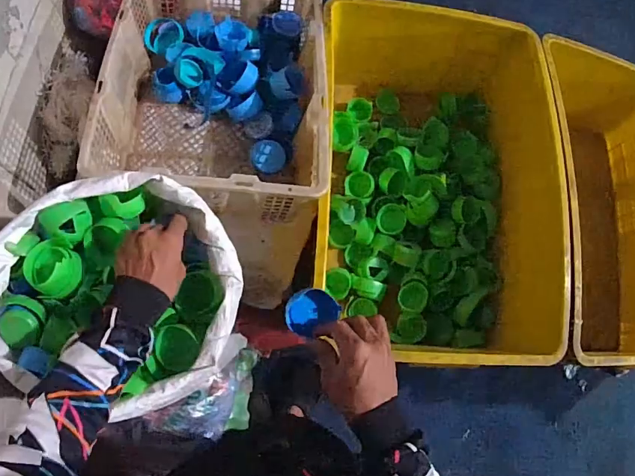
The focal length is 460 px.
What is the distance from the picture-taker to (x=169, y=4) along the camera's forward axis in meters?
0.812

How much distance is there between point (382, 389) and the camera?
0.444 m

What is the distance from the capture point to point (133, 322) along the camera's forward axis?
0.438 meters

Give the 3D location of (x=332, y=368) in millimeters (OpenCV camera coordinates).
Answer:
(18, 134, 466)

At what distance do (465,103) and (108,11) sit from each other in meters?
0.820

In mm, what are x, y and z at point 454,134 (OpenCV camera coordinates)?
(305, -223, 959)

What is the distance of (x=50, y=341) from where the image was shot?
46.7 centimetres

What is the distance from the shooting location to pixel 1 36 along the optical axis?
0.583 meters

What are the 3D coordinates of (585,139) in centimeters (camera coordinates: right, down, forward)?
(81.0, -28.7, 117.2)

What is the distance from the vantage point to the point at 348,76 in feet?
3.360

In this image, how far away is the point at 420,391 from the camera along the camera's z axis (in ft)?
4.473

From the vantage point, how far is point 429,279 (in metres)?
0.908

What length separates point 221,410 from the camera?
0.900 metres
